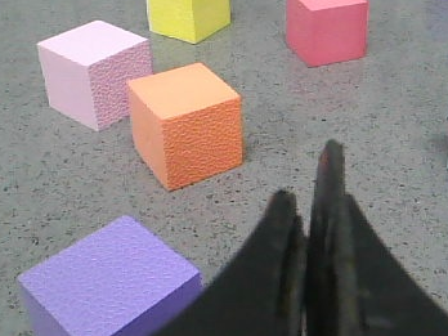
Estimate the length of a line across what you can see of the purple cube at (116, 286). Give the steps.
Real size ≈ 7.5 cm
Edge pixels: (35, 333), (176, 252)
Size in pixels = √((176 − 35)² + (333 − 252)²) = 163 px
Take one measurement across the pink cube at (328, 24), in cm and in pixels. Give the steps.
Real size ≈ 8.1 cm
Edge pixels: (286, 24), (367, 24)
Size in pixels = 367 − 286 = 81 px
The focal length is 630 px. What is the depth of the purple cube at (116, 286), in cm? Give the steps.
Depth = focal length × real size / size in pixels = 630 × 7.5 / 163 = 29.0 cm
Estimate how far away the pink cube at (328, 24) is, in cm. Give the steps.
Depth = focal length × real size / size in pixels = 630 × 8.1 / 81 = 63.0 cm
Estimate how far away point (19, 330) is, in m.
0.340
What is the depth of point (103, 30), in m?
0.527
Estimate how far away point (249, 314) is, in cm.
7.6
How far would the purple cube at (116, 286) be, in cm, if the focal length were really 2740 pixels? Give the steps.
Depth = focal length × real size / size in pixels = 2740 × 7.5 / 163 = 126.1 cm
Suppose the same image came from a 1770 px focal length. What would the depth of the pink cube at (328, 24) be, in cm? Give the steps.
Depth = focal length × real size / size in pixels = 1770 × 8.1 / 81 = 177.0 cm
